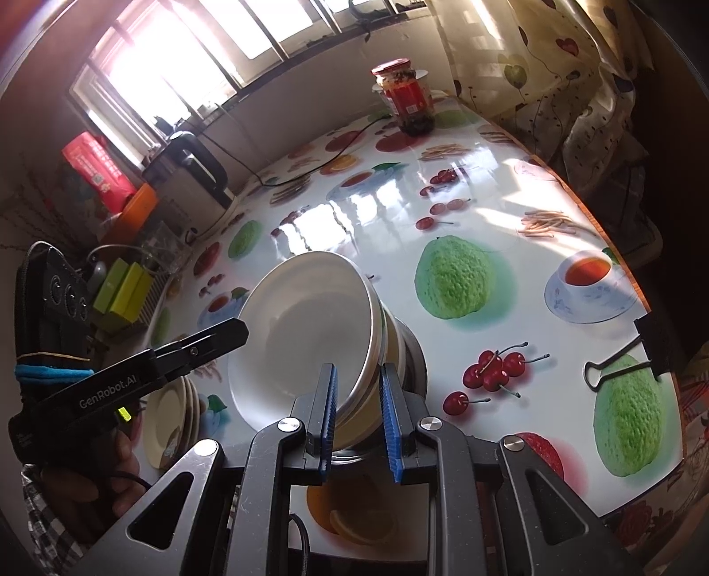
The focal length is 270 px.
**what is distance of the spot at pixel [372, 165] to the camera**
15.6 in

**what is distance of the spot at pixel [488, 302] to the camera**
8.1 in

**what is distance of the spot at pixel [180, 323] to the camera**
16.9 in

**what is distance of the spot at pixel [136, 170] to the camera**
22.9 in

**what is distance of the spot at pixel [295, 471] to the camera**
2.5 in

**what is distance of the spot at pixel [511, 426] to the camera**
5.9 in

